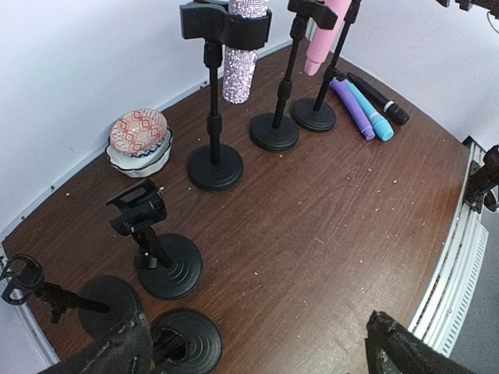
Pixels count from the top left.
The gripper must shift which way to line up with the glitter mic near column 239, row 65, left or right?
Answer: Left!
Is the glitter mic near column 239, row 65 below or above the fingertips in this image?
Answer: The glitter mic near column 239, row 65 appears above the fingertips in the image.
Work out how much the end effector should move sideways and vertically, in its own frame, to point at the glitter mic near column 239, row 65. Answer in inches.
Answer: Move the gripper 0.9 inches to the left and 4.3 inches up.
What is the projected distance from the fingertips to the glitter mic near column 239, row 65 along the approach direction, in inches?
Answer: 10.0 inches along the approach axis.
